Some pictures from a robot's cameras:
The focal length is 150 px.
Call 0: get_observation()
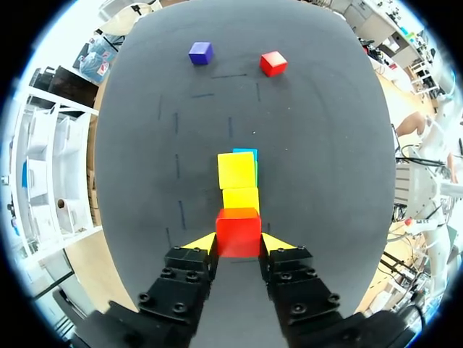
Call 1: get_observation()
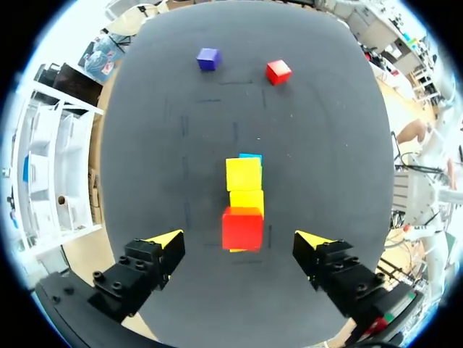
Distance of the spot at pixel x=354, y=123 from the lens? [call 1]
0.222 m

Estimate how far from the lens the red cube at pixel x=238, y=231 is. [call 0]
0.098 m

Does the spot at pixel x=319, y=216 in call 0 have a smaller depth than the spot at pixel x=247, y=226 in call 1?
nope

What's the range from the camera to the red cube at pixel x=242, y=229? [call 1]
0.109 m

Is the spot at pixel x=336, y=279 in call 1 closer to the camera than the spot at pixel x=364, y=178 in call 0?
yep

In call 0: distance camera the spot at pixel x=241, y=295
0.227 m

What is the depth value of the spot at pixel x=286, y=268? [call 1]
0.230 m

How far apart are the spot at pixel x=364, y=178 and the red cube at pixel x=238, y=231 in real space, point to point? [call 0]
0.268 m

